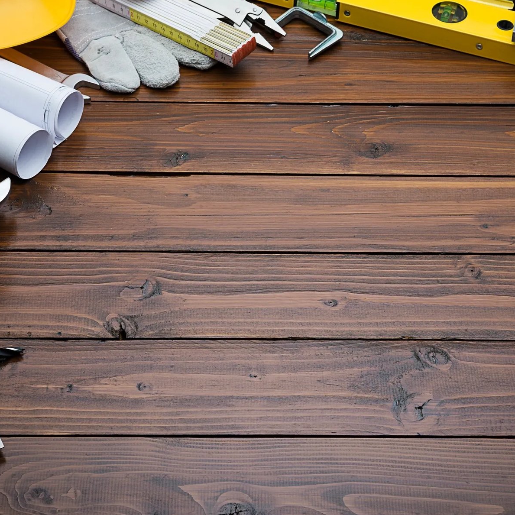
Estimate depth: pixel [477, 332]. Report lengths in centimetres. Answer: 83.5
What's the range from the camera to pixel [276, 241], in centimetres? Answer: 88.4
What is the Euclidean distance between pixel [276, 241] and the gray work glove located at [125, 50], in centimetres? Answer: 27.0
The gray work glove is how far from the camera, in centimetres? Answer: 101.4
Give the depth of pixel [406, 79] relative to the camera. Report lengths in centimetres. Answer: 100.1
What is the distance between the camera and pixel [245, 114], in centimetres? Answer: 97.3
